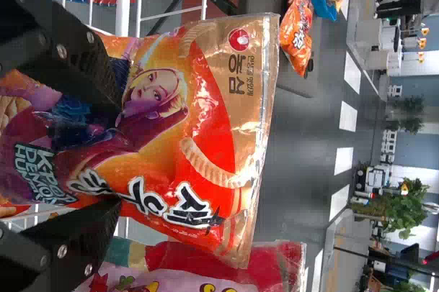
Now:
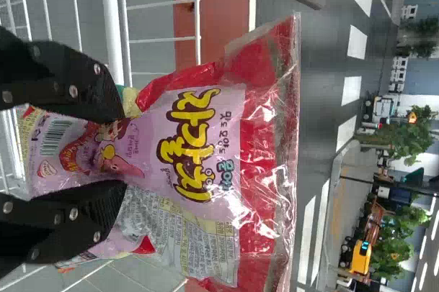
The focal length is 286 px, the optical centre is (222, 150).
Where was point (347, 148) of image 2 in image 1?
[340, 217]
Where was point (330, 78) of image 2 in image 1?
[322, 148]
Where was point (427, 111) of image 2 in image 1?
[418, 184]
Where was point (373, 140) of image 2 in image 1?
[367, 210]
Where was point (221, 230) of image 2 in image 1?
out of view
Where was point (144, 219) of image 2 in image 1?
out of view
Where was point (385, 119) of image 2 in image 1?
[377, 189]
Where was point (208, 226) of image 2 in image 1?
out of view
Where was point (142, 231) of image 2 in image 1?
out of view
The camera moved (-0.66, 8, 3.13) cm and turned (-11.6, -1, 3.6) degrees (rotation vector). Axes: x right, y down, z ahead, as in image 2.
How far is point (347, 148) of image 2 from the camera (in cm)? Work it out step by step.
Same point in image 1: (340, 217)
Lens distortion: small
Without the rotation = (340, 217) rotated by (11.6, 1, -3.6) degrees = (345, 151)
Disparity in y = 151 - 148 = 3 px, too small to triangulate
Depth by eye ~ 566.9 cm
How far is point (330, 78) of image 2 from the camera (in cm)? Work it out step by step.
Same point in image 1: (322, 148)
Lens distortion: small
Without the rotation = (322, 148) rotated by (11.6, 1, -3.6) degrees = (328, 82)
Disparity in y = 82 - 78 = 4 px, too small to triangulate
Depth by eye ~ 430.2 cm
